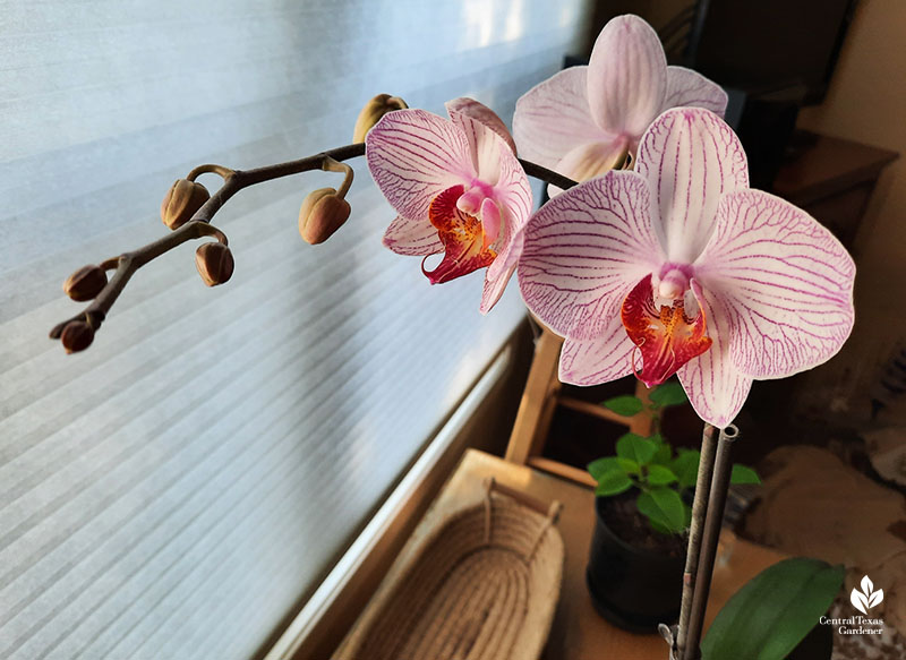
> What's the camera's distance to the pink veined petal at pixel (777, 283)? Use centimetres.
29.0 cm
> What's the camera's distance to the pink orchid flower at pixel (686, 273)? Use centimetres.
30.3 cm
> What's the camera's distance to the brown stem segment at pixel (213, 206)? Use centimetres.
26.8 cm
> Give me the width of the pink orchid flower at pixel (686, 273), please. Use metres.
0.088 m
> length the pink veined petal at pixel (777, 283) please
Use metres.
0.059 m
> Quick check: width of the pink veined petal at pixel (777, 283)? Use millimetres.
42 mm
